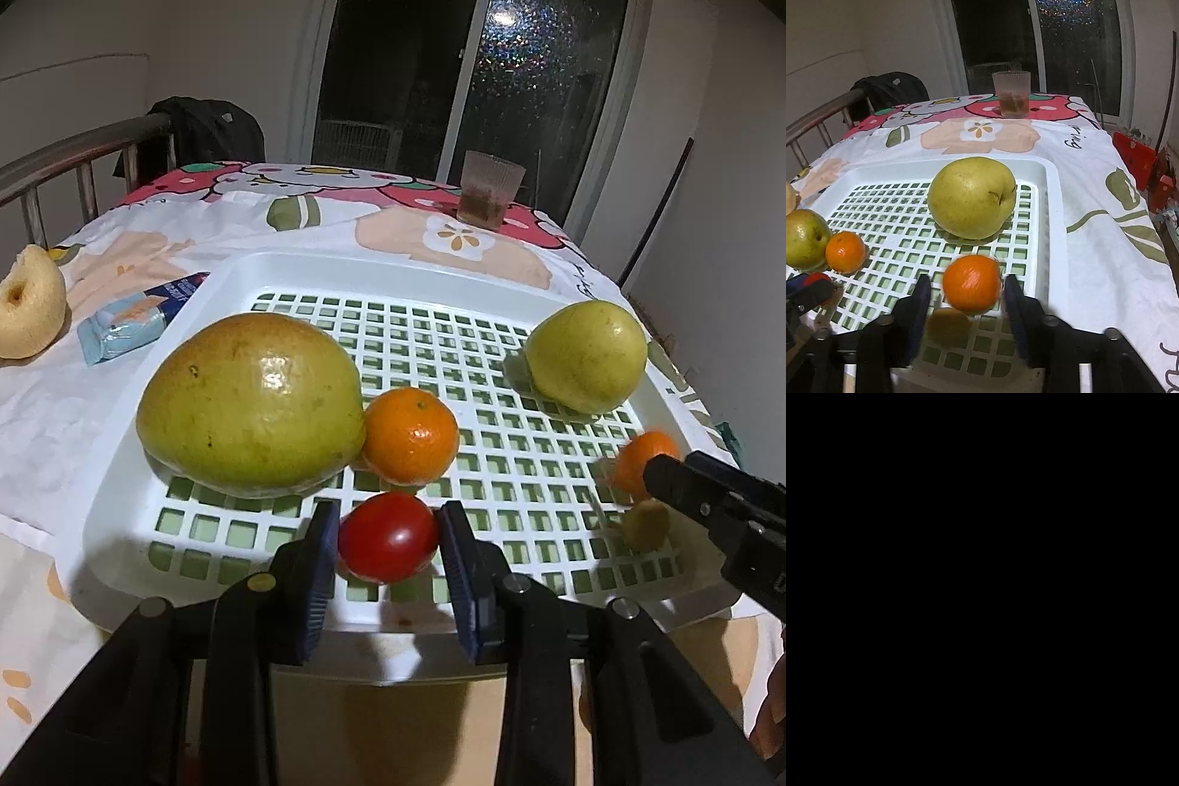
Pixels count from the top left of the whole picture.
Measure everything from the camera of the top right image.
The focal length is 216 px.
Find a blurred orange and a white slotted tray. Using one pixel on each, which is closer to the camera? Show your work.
Blurred orange: at (972, 283), depth ≈ 12.1 cm
White slotted tray: at (1054, 215), depth ≈ 16.4 cm
Depths: 12.1 < 16.4
Answer: blurred orange
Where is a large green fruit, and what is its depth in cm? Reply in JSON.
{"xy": [802, 238], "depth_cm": 16.2}
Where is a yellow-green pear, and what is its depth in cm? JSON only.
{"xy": [972, 197], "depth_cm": 15.0}
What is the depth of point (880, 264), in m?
0.19
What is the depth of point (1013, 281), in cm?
10.4
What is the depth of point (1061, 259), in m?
0.13
